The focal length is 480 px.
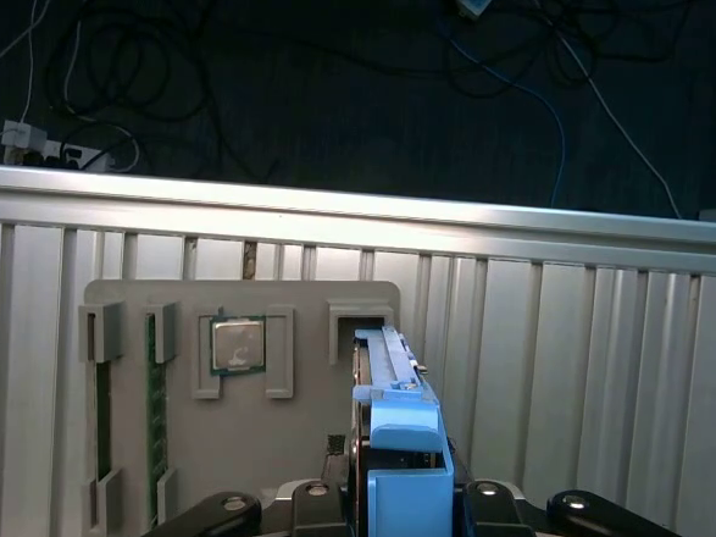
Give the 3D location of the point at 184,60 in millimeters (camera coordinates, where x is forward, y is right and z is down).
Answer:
(1127, -403, -485)

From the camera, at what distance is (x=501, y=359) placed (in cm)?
33.7

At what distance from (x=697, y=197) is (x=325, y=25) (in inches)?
39.89

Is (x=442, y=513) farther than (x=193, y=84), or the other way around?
(x=193, y=84)

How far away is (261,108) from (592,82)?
80.4cm

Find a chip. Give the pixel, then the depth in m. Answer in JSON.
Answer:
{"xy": [238, 344], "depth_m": 0.312}

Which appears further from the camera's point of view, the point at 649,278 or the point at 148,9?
the point at 148,9

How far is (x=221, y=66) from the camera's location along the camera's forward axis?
3.705 ft

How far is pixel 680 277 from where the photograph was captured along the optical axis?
0.339 m

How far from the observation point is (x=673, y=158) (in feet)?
3.863

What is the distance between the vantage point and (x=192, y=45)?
3.692ft

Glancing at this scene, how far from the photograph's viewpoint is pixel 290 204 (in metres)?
0.328

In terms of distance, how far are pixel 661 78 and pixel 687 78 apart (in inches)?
2.60

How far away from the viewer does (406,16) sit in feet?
3.731

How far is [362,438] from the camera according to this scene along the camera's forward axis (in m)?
0.123

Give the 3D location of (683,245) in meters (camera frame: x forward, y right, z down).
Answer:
(0.338, 0.234, -0.016)

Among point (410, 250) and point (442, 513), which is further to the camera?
point (410, 250)

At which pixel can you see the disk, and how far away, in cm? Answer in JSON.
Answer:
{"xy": [400, 433], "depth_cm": 11.7}

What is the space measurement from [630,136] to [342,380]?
1.162m
